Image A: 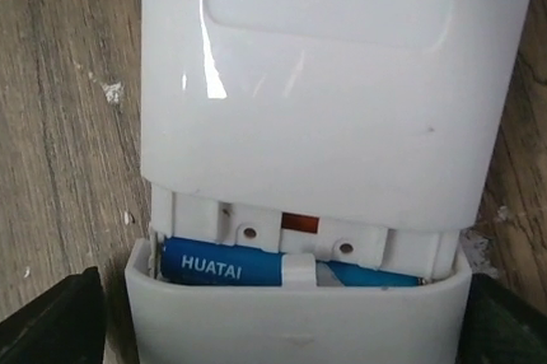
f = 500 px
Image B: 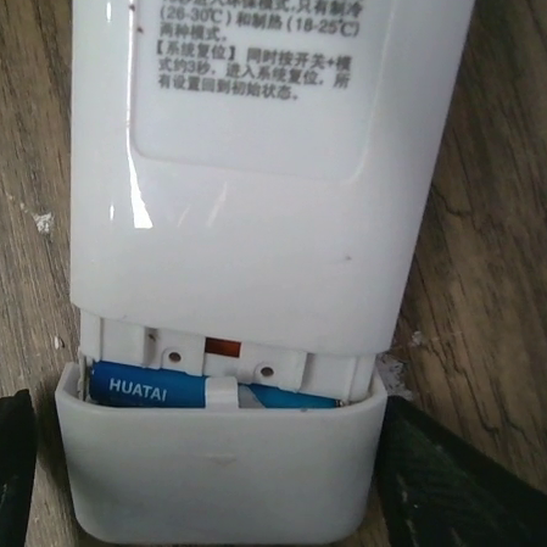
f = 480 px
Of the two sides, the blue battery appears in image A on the left.
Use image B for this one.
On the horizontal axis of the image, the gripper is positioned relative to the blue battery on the right.
